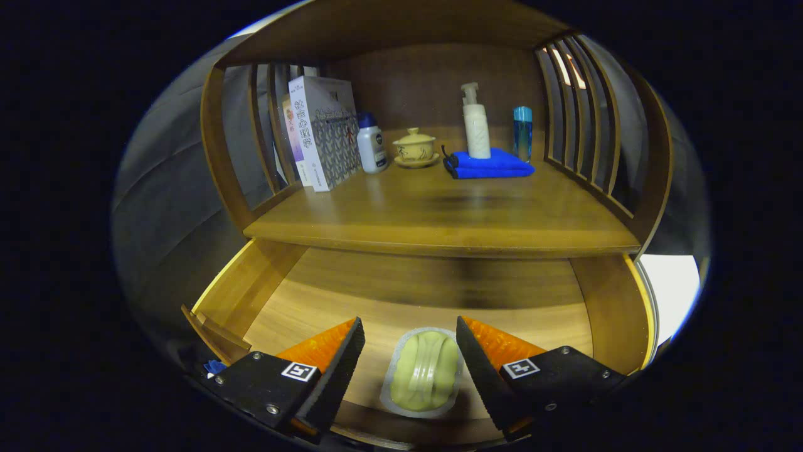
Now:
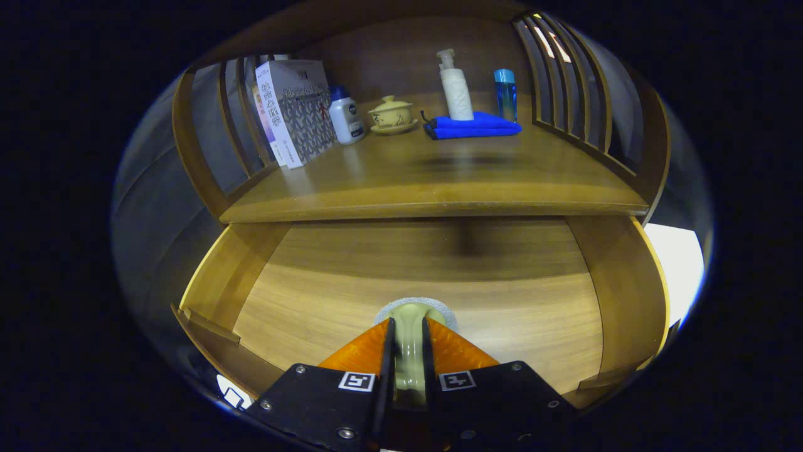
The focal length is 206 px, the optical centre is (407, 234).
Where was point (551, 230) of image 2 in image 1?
[553, 264]
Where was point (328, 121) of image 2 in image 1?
[354, 147]
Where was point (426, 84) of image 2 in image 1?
[448, 114]
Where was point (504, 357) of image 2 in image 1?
hidden
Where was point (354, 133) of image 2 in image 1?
[378, 163]
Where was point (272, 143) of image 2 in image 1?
[299, 162]
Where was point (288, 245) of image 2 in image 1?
[306, 264]
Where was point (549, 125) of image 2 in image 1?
[560, 163]
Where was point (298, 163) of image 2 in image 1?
[325, 188]
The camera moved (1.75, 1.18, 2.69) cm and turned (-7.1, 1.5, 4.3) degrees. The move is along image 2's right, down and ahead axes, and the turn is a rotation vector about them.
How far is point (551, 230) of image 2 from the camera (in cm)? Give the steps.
Match in image 1: (553, 264)
Lens distortion: too large to triangulate
Estimated depth ≈ 24.3 cm
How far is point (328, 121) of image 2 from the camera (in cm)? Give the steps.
Match in image 1: (354, 147)
Lens distortion: too large to triangulate
Estimated depth ≈ 32.1 cm
